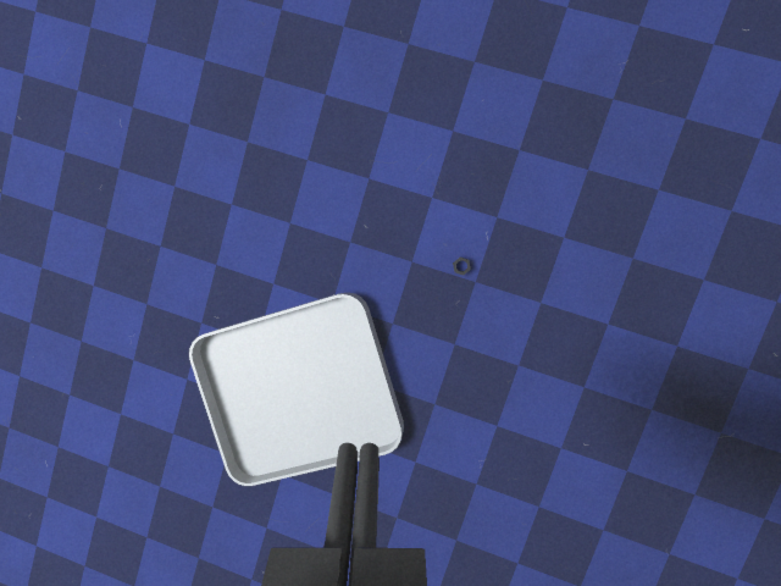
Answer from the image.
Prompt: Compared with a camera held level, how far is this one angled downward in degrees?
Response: 80 degrees

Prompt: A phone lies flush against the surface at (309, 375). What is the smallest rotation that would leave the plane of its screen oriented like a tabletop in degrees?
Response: 0 degrees

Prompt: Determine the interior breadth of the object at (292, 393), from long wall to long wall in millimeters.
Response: 98mm

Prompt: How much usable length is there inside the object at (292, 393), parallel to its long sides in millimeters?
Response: 115mm

